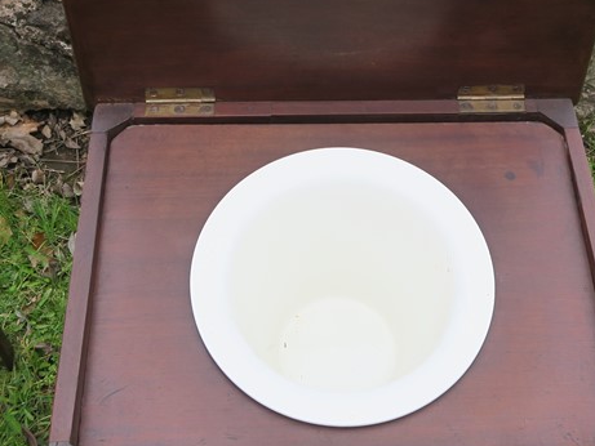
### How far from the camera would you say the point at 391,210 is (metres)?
1.27 m

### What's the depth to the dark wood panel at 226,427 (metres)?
1.13 m

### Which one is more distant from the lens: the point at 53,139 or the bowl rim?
the point at 53,139

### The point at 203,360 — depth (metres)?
1.17 m

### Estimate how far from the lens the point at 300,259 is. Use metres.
1.33 m

